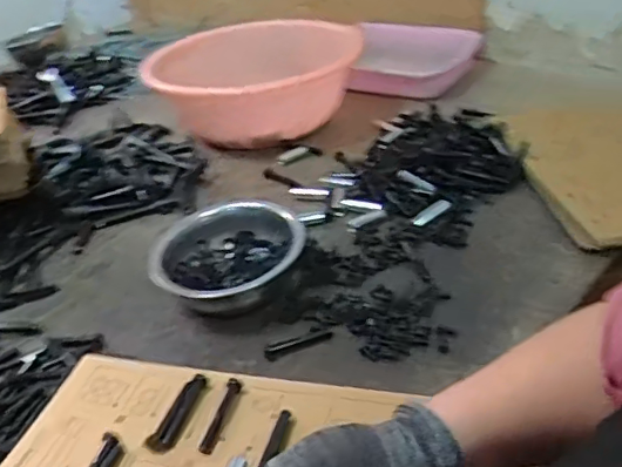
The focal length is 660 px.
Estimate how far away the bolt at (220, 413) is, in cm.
58.4
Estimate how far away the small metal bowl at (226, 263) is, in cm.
76.9
